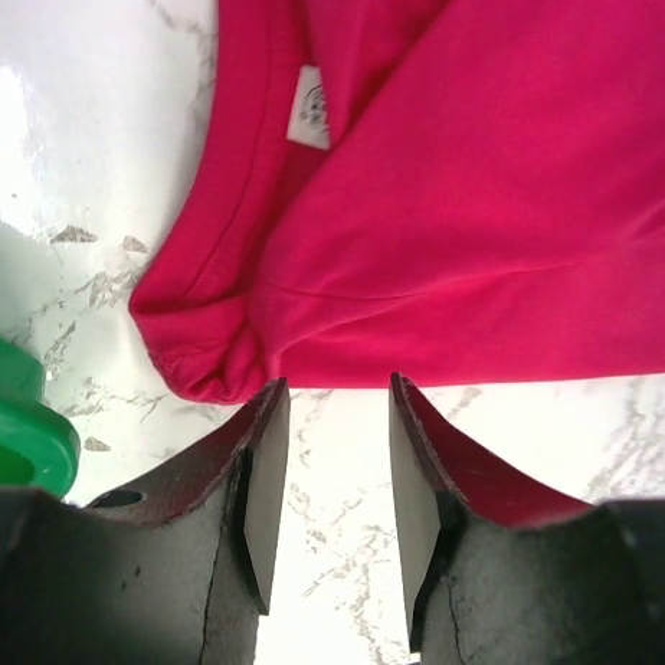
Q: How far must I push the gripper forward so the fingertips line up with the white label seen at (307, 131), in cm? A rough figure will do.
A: roughly 10 cm
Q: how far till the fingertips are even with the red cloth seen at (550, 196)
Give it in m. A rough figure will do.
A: roughly 0.11 m
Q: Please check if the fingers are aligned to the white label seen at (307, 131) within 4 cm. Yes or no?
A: yes
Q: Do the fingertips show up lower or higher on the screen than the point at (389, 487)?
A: higher
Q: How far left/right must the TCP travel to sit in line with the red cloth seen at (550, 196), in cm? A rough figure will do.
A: right: 9 cm
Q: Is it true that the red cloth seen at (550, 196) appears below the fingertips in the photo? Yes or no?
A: no
